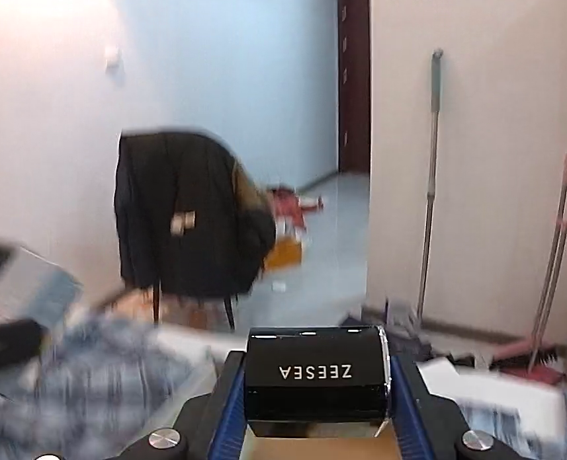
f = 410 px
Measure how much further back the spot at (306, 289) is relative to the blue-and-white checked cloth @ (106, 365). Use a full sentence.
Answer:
Relative to the blue-and-white checked cloth @ (106, 365), the spot at (306, 289) is further back by 5.7 ft.
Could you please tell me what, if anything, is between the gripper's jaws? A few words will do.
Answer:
A glossy black ZEESEA box
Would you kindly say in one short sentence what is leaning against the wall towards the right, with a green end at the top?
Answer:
It is a long, thin metal pole with a green grip, like a mop or broom handle.
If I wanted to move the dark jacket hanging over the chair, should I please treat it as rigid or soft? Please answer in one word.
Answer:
Soft
